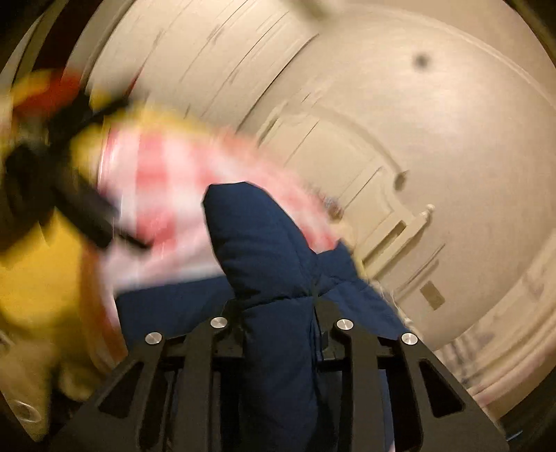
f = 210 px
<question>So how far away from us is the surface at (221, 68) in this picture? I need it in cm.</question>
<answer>144.3 cm.</answer>
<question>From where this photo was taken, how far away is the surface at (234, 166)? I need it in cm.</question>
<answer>46.2 cm.</answer>
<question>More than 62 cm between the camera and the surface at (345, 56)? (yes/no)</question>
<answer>Yes.</answer>
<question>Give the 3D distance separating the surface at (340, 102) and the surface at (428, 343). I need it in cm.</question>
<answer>175.9 cm.</answer>
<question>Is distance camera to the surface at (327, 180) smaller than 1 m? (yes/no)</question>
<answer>No.</answer>
